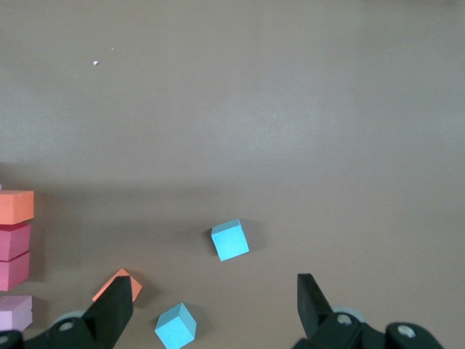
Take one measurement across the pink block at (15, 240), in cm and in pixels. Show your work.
Real span ≈ 6.5 cm
Endpoints: (15, 224), (15, 257)
Apparent span = 257 - 224 = 33 px
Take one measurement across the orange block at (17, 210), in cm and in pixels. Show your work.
Real span ≈ 6.3 cm
Endpoints: (17, 190), (17, 222)
Apparent span = 222 - 190 = 32 px
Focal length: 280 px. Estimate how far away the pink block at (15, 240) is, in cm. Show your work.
Depth = focal length * real span / apparent span = 280 * 6.5 / 33 = 55.2 cm
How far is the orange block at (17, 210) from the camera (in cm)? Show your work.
Depth = focal length * real span / apparent span = 280 * 6.3 / 32 = 55.1 cm
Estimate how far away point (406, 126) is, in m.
0.612
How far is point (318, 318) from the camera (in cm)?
11.4
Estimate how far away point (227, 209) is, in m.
0.614
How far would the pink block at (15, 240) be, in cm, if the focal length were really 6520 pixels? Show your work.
Depth = focal length * real span / apparent span = 6520 * 6.5 / 33 = 1284.2 cm
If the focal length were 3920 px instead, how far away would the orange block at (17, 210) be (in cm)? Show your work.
Depth = focal length * real span / apparent span = 3920 * 6.3 / 32 = 771.8 cm
